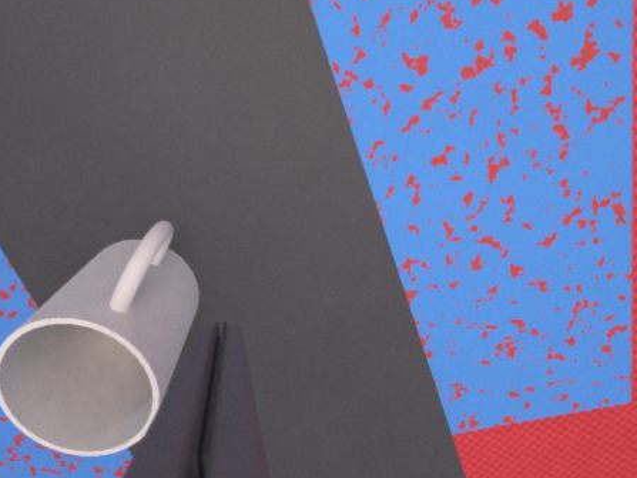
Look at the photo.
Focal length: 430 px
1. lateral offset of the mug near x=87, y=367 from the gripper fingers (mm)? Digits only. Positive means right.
-103
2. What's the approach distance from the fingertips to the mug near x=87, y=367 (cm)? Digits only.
14.5
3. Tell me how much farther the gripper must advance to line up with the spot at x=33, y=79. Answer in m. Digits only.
0.198
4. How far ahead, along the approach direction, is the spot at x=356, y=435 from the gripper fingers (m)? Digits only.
0.177
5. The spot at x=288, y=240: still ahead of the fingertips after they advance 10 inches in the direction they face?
Nope
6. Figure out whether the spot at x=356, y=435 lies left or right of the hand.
right
